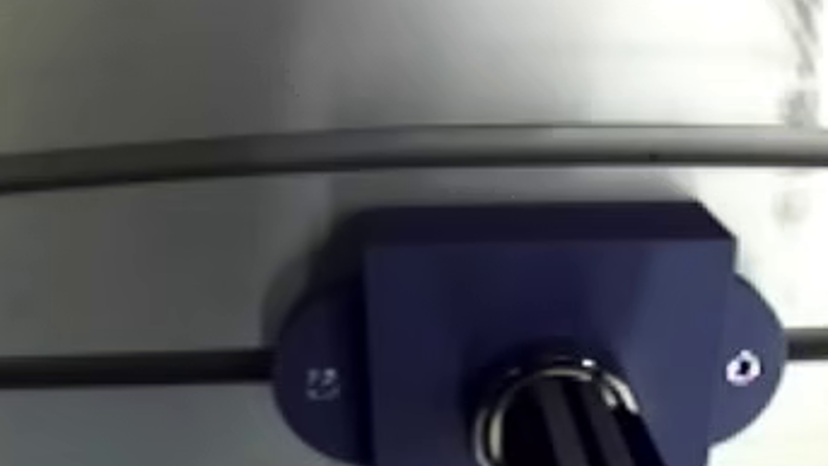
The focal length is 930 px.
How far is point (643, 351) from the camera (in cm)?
18.8
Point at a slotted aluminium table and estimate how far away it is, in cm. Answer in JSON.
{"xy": [109, 56], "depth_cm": 18.3}
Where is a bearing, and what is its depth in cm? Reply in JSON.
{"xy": [525, 382], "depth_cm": 17.7}
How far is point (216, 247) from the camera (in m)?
0.202
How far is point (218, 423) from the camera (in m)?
0.221
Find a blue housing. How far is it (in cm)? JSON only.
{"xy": [447, 312], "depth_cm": 18.4}
